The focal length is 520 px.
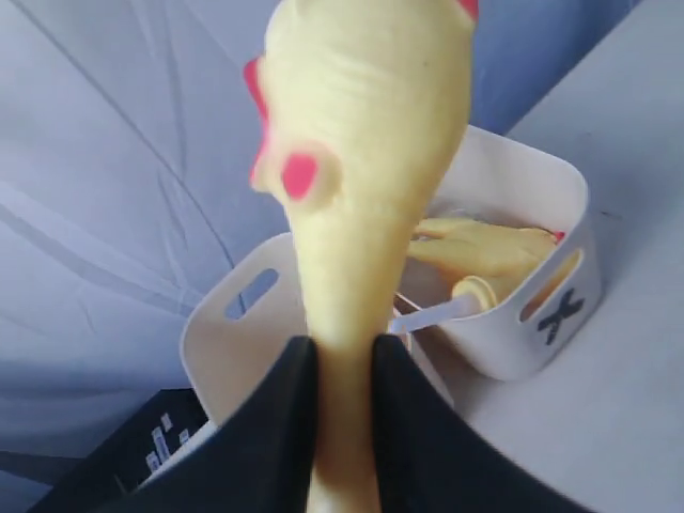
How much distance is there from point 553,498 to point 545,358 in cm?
45.3

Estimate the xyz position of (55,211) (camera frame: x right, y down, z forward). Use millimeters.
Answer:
(-315, -24, 586)

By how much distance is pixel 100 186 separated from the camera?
596 mm

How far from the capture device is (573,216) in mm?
465

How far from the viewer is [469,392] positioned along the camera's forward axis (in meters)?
0.51

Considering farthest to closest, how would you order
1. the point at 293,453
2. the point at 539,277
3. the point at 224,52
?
the point at 224,52 > the point at 539,277 > the point at 293,453

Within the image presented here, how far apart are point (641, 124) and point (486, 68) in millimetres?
253

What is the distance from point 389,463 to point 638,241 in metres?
0.51

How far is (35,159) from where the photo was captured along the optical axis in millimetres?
549

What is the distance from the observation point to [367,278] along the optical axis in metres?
0.11

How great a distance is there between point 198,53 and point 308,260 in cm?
52.7

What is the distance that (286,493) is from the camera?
67 millimetres

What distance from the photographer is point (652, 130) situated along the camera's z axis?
58.1 cm

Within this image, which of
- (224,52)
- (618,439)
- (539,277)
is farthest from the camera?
(224,52)

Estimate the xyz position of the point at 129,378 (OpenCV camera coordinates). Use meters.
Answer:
(-0.315, 0.219, 0.793)

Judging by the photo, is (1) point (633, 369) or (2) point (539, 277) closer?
(2) point (539, 277)

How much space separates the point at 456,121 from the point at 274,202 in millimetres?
615

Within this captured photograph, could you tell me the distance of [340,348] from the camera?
0.11 m

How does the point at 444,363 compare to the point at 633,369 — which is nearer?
the point at 633,369

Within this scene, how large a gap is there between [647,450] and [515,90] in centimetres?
57.1

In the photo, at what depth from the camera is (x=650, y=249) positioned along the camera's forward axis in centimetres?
50.6

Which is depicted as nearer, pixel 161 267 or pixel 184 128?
pixel 184 128

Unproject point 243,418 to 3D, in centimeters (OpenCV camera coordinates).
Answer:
(-1.5, 2.9, 8.1)
